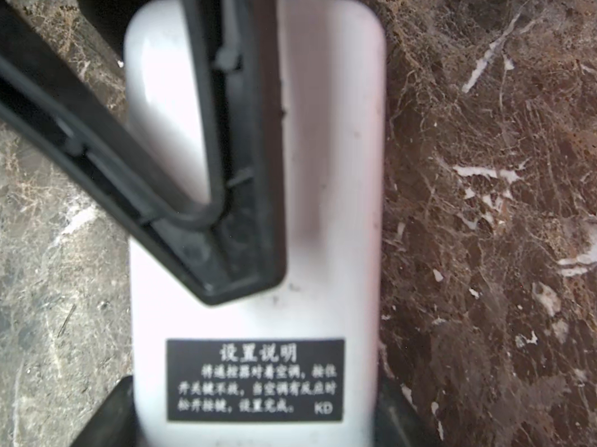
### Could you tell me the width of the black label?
1.6 centimetres

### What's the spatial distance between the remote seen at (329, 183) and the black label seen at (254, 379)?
4.0 centimetres

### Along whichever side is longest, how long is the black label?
3.6 centimetres

